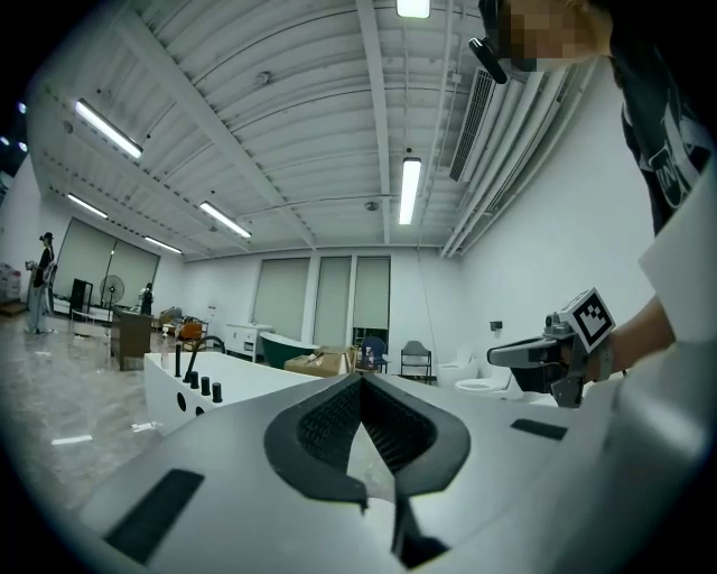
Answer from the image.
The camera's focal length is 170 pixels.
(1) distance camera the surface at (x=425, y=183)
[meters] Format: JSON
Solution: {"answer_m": 1.90}
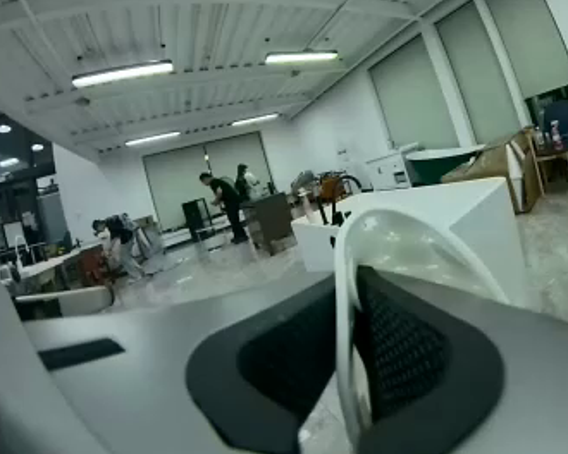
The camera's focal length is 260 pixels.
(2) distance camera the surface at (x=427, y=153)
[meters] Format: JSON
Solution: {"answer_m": 3.49}
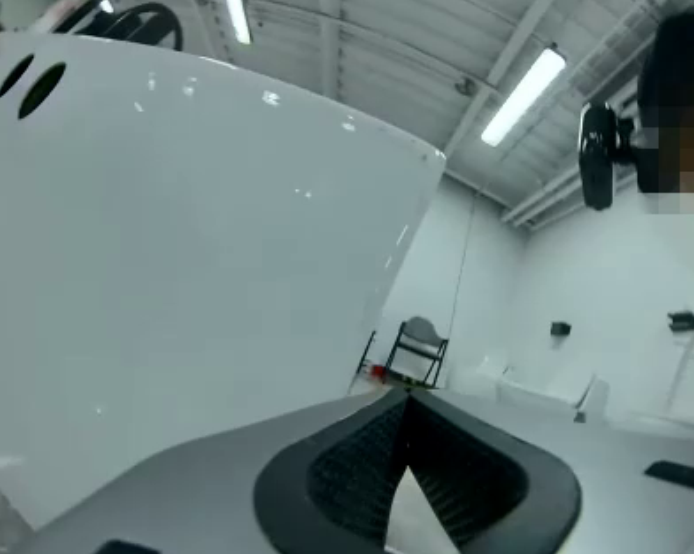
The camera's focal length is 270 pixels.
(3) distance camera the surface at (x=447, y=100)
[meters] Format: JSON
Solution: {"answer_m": 2.49}
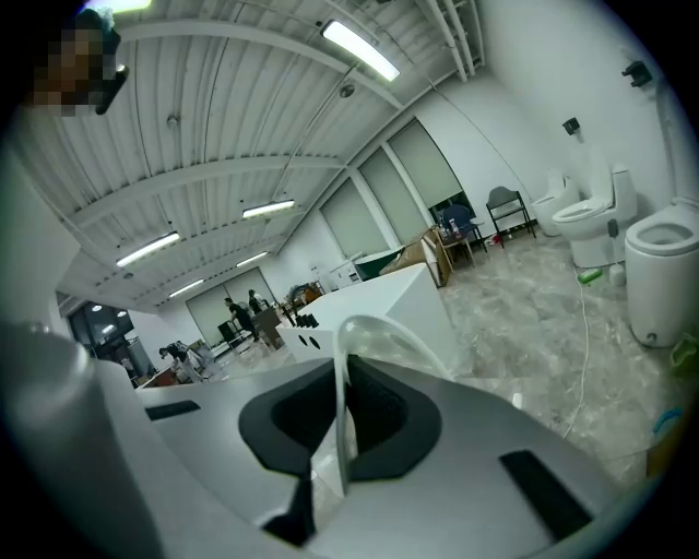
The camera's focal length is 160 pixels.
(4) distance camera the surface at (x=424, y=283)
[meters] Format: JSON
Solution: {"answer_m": 0.98}
